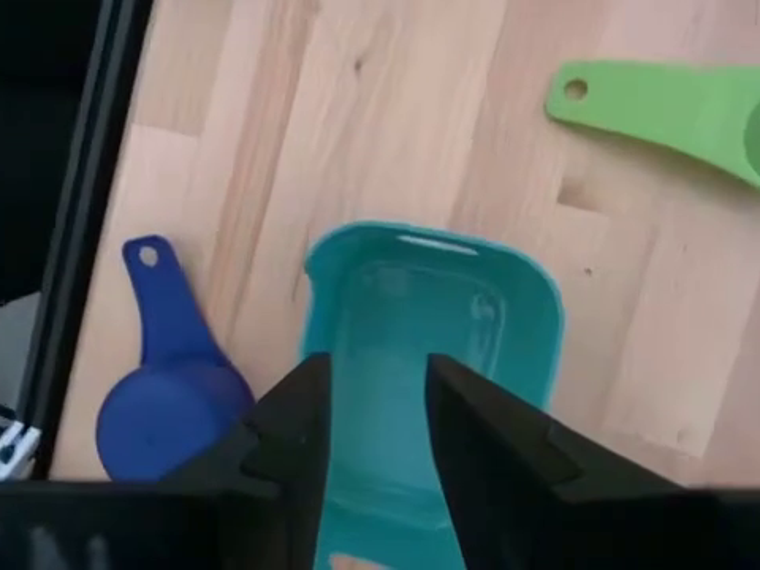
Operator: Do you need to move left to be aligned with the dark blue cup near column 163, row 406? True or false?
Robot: true
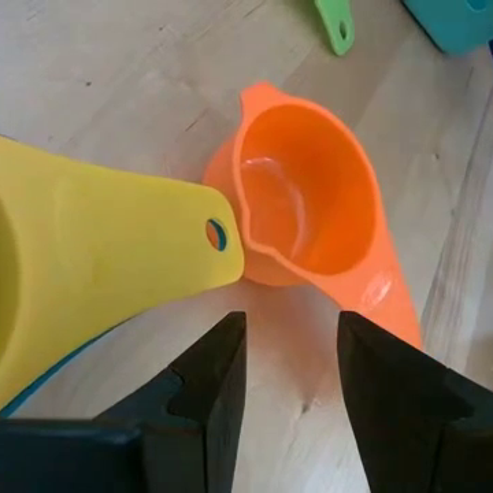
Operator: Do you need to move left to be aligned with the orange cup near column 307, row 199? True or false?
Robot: false
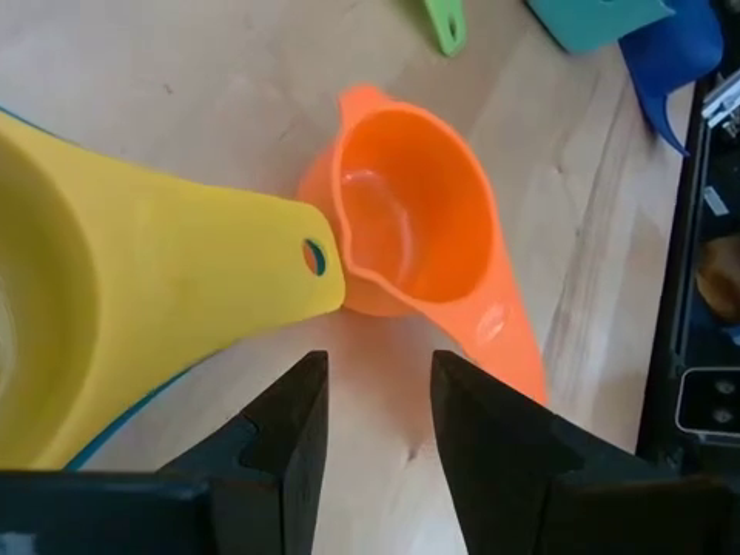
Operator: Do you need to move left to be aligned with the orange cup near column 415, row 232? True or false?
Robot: false
